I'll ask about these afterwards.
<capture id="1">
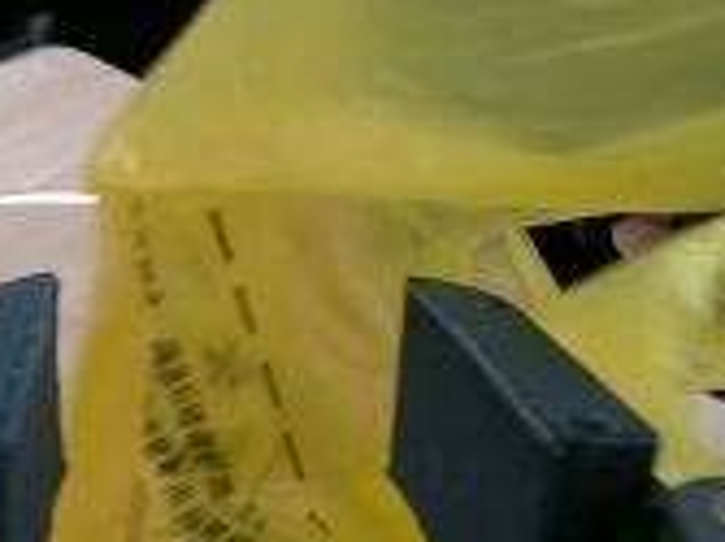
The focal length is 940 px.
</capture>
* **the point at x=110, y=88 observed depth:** 0.61 metres
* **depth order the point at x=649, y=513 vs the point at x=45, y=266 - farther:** the point at x=45, y=266
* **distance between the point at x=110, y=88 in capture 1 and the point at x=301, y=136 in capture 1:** 0.52 metres
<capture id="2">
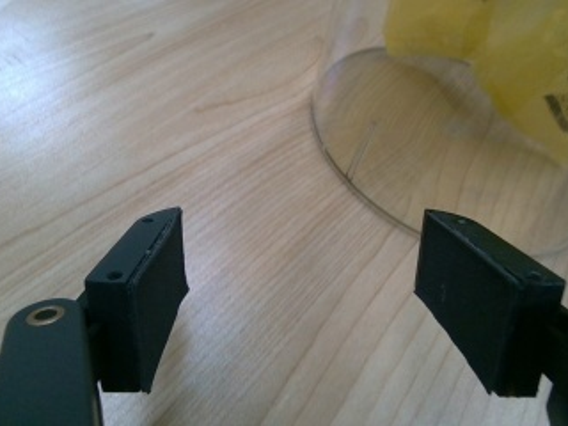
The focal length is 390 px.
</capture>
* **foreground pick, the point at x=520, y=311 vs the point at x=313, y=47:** the point at x=520, y=311
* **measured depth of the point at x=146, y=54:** 0.19 metres
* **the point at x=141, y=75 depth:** 0.18 metres
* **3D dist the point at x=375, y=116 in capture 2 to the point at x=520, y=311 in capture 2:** 0.14 metres
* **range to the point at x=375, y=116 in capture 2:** 0.19 metres
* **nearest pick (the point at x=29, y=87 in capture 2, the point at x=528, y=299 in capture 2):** the point at x=528, y=299 in capture 2
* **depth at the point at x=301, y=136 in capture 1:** 0.13 metres
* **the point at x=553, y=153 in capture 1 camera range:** 0.11 metres
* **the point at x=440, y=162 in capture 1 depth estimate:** 0.12 metres
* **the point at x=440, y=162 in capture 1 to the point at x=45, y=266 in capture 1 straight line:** 0.35 metres
